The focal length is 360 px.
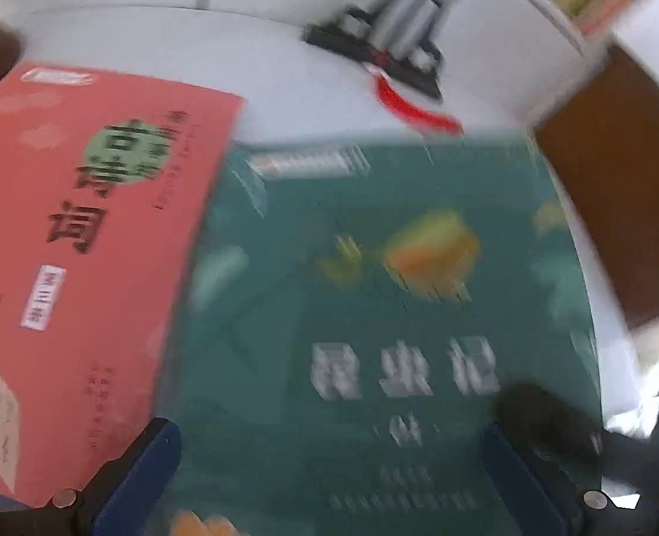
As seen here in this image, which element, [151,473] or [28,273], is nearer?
[151,473]

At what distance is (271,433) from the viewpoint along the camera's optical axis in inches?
4.58

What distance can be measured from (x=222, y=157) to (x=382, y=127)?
0.15 meters

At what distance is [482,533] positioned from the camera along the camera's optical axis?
9.0 centimetres

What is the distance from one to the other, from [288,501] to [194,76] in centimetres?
26.0

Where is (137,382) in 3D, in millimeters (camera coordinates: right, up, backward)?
(-71, -40, -114)

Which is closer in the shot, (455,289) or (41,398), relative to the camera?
(41,398)

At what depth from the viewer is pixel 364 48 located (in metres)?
0.32

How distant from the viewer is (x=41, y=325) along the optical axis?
0.343ft

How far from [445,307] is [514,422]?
2.02 inches

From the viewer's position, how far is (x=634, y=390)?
313 millimetres

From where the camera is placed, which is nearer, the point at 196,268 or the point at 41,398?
the point at 41,398

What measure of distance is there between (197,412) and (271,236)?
81mm

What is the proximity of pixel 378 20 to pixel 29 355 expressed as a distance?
384 millimetres

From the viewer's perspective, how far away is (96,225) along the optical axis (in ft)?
0.44

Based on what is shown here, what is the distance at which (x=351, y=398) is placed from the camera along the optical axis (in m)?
0.12

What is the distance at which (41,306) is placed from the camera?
108mm

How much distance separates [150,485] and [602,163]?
0.59 m

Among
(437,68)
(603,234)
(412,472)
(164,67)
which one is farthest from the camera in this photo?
(603,234)

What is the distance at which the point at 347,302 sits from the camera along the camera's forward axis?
5.55 inches

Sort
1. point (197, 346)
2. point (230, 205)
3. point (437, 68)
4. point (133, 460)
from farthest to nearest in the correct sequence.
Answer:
1. point (437, 68)
2. point (230, 205)
3. point (197, 346)
4. point (133, 460)

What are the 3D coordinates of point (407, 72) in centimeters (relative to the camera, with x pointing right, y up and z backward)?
(8.2, 21.1, -34.1)

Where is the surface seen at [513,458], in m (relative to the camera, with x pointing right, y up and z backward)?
(0.052, -0.051, -0.082)
